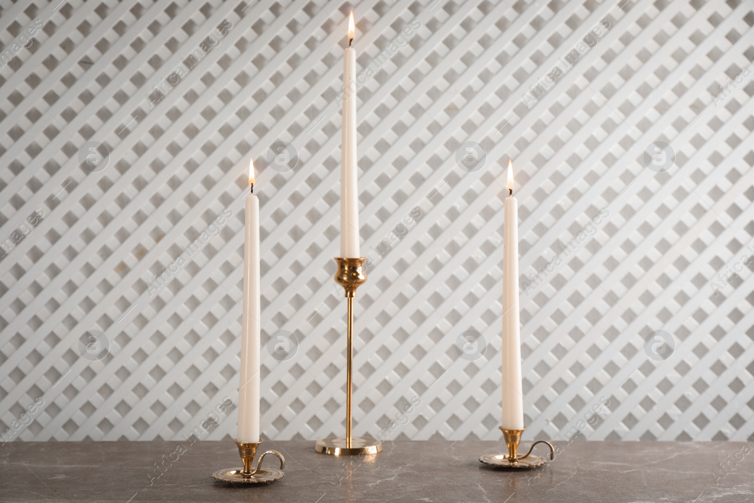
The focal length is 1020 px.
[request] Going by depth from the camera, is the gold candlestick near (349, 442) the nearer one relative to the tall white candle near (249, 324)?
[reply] No.
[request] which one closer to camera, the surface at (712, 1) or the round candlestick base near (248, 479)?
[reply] round candlestick base near (248, 479)
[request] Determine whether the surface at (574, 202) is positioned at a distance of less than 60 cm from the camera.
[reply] No.
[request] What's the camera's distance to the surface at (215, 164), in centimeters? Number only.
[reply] 133.7
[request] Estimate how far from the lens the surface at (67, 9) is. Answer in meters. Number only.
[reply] 1.346
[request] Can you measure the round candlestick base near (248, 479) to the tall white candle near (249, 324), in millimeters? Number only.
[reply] 153
